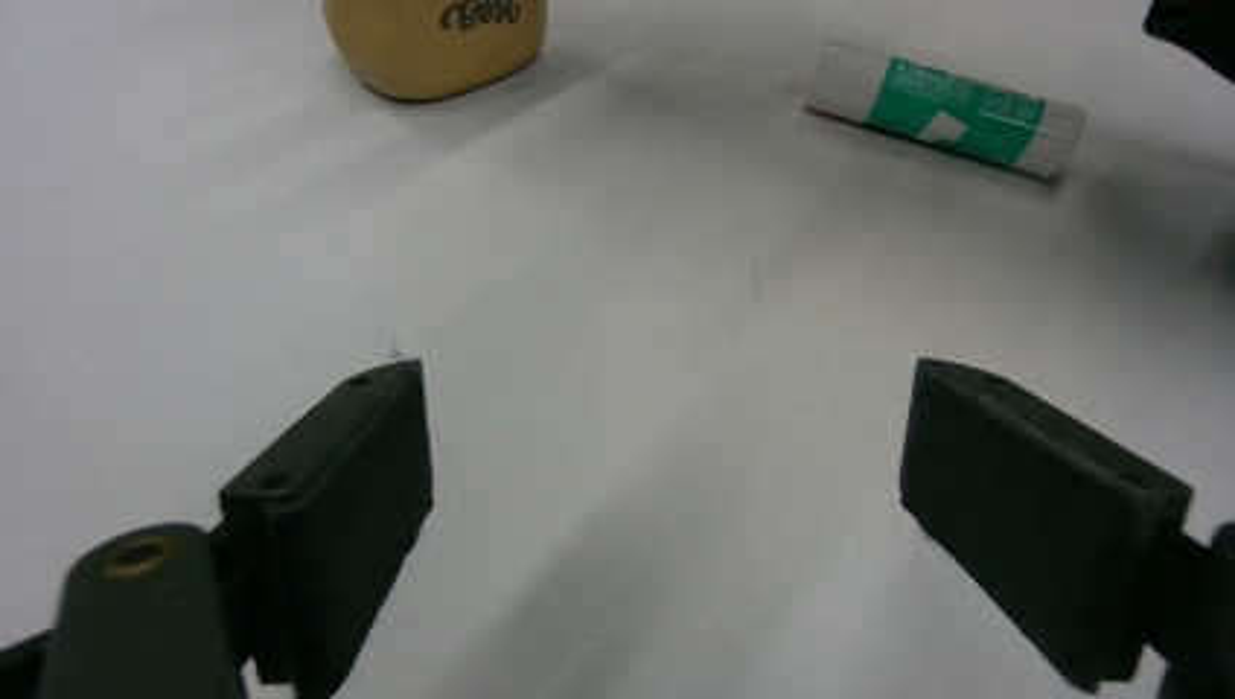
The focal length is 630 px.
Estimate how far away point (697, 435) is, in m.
0.167
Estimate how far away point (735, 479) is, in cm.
16.0
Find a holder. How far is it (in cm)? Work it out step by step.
Location: (441, 45)
Endpoints: (339, 50), (540, 50)
Size in pixels = 540 - 339 = 201 px
Actual size ~ 7.6 cm
Distance = focal length * actual size / size in pixels = 630 * 7.6 / 201 = 23.8 cm
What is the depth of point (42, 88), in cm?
23.2
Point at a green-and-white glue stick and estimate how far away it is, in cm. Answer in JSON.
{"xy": [945, 109], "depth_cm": 23.3}
